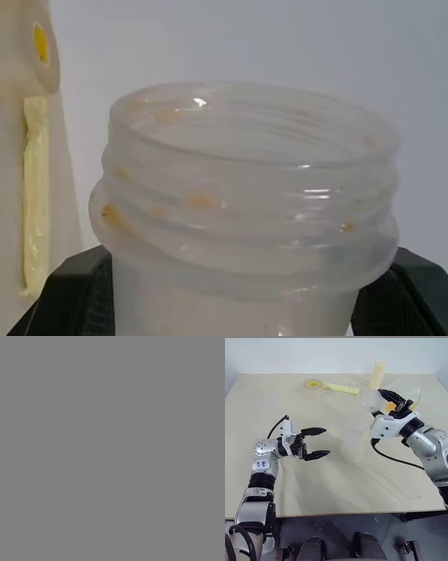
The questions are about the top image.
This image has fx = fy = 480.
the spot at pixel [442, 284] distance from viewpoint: 0.075 m.
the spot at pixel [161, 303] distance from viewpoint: 0.080 m.
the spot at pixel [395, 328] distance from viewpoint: 0.075 m.
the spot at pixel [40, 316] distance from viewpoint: 0.066 m.
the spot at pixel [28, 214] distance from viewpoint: 0.451 m.
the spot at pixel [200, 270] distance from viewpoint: 0.077 m.
